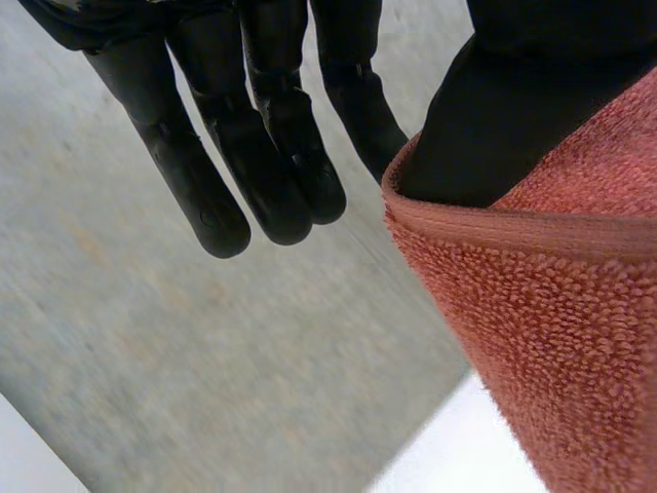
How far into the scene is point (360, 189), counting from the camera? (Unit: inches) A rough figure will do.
Somewhere near 29 inches.
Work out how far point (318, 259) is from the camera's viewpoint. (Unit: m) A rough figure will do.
Roughly 0.70 meters.
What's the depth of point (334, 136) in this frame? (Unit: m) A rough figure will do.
Roughly 0.74 meters.
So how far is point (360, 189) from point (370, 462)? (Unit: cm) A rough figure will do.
I get 47 centimeters.
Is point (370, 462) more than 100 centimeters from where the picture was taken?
No
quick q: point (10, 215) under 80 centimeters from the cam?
Yes
